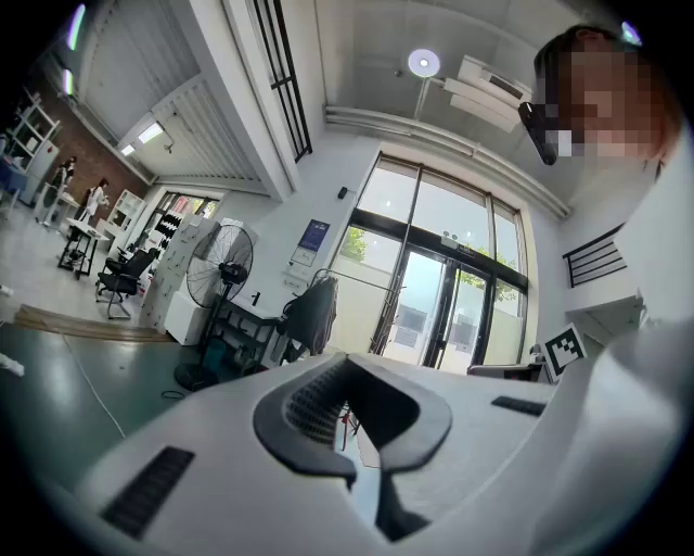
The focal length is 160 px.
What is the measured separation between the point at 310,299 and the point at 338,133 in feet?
11.850

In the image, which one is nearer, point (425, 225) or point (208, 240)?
point (208, 240)

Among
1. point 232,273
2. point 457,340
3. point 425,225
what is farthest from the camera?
point 425,225

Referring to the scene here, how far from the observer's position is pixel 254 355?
157.4 cm

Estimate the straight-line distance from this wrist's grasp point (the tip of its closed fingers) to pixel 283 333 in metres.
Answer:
1.749

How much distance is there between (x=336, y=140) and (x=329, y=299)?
325.1 cm

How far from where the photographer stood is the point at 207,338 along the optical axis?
43.36 inches

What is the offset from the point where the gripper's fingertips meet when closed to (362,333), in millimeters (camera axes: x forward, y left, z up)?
(2017, -231, -763)

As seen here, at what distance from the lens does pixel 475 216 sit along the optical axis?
272.6 cm

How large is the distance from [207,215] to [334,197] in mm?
2674

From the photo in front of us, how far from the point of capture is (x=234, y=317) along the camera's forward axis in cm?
185.1

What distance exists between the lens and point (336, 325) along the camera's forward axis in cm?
217.4

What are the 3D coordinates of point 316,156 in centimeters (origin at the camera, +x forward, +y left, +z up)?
(270.5, 54.8, 221.9)

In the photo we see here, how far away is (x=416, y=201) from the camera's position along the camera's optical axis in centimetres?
269.3

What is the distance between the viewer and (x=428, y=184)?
2977mm

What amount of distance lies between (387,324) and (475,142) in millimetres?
3803

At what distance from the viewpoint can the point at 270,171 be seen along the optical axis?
1854 millimetres

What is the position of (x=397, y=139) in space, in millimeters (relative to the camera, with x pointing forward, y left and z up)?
(2814, -1112, 2846)

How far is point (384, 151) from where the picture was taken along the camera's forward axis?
3042 millimetres

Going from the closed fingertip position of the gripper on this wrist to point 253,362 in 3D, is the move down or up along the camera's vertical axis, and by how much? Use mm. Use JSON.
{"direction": "down", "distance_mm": 930}

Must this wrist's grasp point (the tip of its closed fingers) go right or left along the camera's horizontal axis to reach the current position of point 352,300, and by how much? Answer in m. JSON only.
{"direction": "right", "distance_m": 0.104}

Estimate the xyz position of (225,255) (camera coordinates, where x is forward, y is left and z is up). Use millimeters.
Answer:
(1778, 1500, 223)

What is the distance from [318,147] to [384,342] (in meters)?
3.713

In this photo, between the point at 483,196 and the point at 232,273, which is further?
the point at 483,196

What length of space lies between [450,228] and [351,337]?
8.323 ft

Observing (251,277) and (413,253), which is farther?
(413,253)

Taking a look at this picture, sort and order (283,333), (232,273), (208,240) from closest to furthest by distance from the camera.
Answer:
(232,273) → (283,333) → (208,240)
